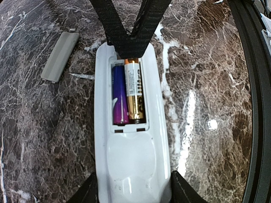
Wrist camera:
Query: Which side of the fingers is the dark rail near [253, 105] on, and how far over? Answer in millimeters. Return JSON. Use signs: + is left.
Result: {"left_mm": -122}
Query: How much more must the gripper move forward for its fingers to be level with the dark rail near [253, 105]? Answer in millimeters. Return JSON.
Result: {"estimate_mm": 39}
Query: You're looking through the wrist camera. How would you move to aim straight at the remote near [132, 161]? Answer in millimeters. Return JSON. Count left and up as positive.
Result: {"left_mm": 3, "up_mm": 22}
